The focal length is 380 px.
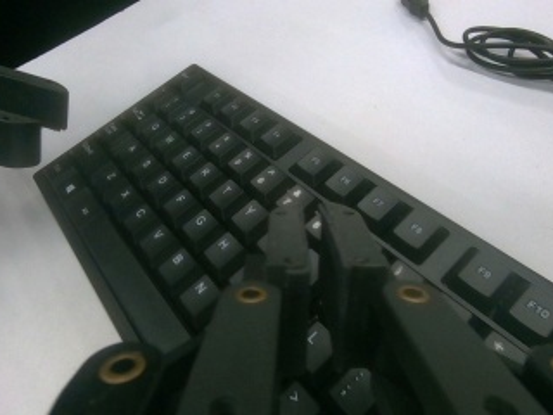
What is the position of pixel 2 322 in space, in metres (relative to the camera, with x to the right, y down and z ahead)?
(-0.138, 0.058, 0.188)

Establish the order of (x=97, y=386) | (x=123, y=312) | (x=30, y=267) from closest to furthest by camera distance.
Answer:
1. (x=97, y=386)
2. (x=123, y=312)
3. (x=30, y=267)

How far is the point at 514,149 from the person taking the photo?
0.187 m

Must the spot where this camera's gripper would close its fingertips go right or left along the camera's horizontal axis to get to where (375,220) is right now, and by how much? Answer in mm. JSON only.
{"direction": "right", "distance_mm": 31}

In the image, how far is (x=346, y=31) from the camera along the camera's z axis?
0.922 feet

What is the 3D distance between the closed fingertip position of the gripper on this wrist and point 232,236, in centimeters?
6.0

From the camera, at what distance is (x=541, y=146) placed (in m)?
0.185

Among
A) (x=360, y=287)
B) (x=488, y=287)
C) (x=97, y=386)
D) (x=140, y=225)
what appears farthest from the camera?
(x=140, y=225)

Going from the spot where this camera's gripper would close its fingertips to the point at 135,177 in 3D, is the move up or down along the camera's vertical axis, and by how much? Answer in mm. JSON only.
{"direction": "up", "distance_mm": 23}

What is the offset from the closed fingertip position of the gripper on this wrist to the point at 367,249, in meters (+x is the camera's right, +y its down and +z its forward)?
(0.009, 0.002, -0.036)

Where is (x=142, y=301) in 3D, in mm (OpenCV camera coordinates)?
(-56, 40, 158)

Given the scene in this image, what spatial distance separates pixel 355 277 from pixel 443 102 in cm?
18.3

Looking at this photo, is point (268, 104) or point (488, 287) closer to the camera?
point (488, 287)

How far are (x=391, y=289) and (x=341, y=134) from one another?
16.1cm

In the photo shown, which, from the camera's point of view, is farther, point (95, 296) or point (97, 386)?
point (95, 296)

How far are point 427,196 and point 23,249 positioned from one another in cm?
22.3

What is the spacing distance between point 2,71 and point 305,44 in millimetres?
194

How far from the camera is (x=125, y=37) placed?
0.351 metres

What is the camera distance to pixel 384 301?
0.220ft

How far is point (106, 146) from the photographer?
0.745 feet

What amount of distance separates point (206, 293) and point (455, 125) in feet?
0.519

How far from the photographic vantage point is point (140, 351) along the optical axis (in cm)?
5.7

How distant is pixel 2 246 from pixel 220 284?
151 millimetres

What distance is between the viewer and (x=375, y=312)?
7.0 cm

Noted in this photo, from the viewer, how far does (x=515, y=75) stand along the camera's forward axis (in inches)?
8.50

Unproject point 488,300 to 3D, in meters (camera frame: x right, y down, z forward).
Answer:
(0.072, 0.031, 0.126)

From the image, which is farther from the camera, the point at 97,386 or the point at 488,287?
the point at 488,287
